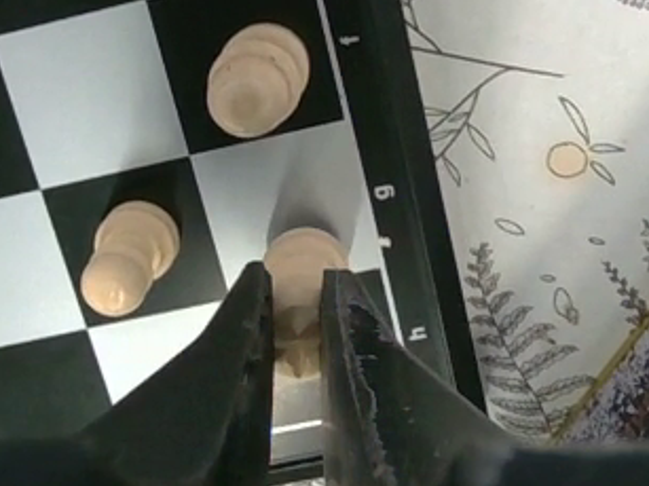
Q1. The spot at (216, 391) and the spot at (13, 282): how much farther off is the second one in cm? Return JSON.
A1. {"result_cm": 10.0}

Q2. How far into the scene is the spot at (358, 72), counting from the camera in cm? Return JSON.
A2. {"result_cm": 17.5}

Q3. If you measured straight from the spot at (216, 391) to the spot at (358, 72) with a ruler, what would you get in cm? Return JSON.
A3. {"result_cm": 9.8}

Q4. Could you tell me how far apart the spot at (261, 72) and the spot at (13, 282) really are in cm? Return JSON.
A4. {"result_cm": 7.4}

Q5. What's farther from the viewpoint: the spot at (531, 176) or the spot at (261, 72)? Return JSON.
A5. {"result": "spot at (531, 176)"}

Q6. Tell me the distance from the camera to the spot at (199, 313). I need it in cm. Return JSON.
A6. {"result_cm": 19.2}

